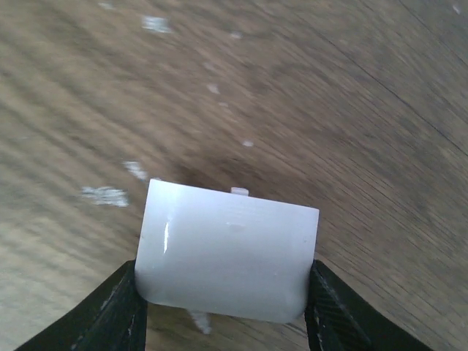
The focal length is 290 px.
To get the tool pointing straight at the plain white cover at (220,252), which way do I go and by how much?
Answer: Left: 0.5 centimetres; up: 1.6 centimetres
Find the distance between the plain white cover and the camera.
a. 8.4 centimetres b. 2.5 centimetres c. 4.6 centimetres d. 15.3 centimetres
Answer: a
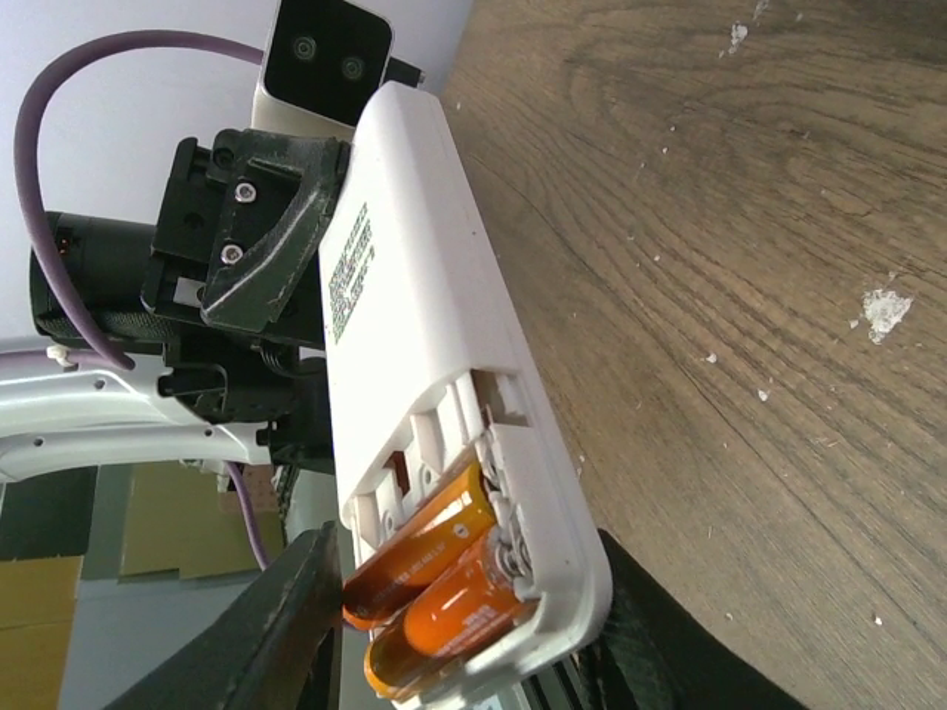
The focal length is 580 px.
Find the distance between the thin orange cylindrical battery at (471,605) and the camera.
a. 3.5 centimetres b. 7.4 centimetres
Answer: b
